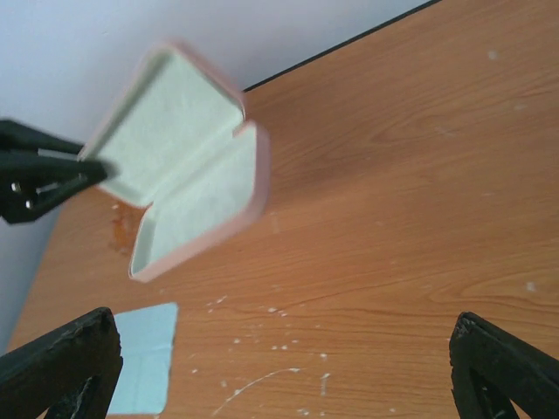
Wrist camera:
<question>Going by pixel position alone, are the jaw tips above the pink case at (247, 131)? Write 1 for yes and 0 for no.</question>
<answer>0</answer>
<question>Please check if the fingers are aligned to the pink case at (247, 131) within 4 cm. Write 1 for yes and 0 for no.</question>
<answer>1</answer>
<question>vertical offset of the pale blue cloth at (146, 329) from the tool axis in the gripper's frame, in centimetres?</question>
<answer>29.9 down</answer>
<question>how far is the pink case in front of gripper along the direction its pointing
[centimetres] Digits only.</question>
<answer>15.0</answer>
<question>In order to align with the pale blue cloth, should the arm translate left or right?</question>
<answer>left</answer>
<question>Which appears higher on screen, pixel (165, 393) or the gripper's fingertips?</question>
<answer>the gripper's fingertips</answer>
